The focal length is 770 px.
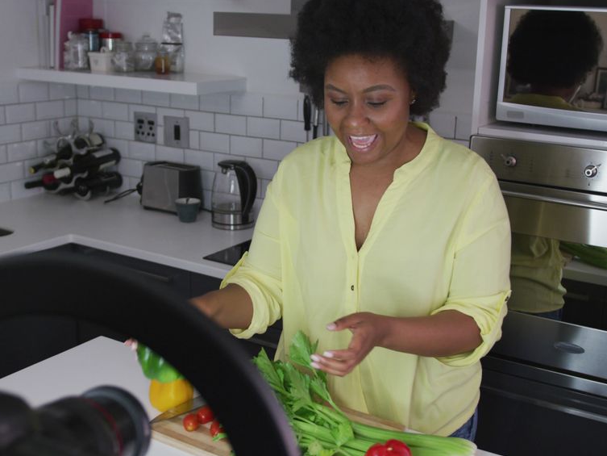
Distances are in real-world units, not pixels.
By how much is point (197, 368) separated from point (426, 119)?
7.62ft

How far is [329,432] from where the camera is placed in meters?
1.33

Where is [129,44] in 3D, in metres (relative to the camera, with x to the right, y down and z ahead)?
(-0.73, -0.77, 3.27)

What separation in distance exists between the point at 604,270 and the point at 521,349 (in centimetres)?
35

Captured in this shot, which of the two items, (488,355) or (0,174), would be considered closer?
(488,355)

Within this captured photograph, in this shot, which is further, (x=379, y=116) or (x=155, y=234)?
(x=155, y=234)

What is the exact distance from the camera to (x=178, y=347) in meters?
0.40

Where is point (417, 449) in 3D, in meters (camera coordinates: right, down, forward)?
(0.20, 0.38, 1.30)

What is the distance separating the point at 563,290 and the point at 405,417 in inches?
34.9

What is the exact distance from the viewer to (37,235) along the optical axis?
9.44 ft

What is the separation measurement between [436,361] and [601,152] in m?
0.89

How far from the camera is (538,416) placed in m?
2.32

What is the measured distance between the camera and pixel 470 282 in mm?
1487

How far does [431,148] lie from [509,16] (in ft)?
2.49

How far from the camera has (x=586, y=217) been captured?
2145 mm

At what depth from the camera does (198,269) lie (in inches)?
102

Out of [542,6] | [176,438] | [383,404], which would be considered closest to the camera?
[176,438]

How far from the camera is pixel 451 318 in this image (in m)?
1.44

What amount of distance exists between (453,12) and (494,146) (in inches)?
23.6

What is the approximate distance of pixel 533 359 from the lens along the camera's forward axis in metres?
2.31

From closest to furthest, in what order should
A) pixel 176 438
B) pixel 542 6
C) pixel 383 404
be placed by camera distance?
pixel 176 438, pixel 383 404, pixel 542 6

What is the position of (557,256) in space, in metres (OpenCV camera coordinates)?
(0.75, 0.08, 2.25)
